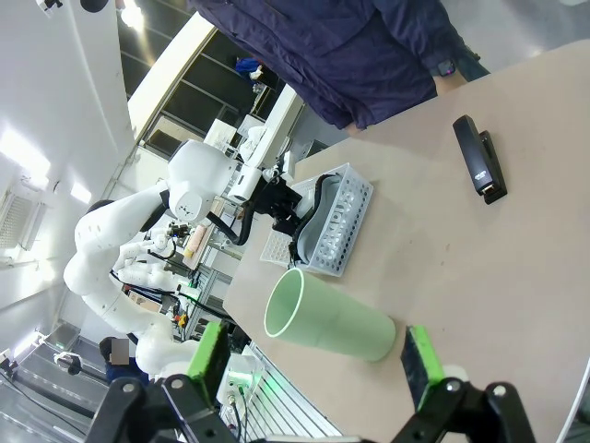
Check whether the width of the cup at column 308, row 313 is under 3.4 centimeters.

No.

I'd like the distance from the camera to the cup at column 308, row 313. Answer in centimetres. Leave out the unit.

35.5

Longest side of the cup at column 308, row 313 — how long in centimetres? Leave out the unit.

17.3

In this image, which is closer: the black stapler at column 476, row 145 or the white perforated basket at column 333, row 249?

black stapler

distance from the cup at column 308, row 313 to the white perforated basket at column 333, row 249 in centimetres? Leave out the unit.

25.6

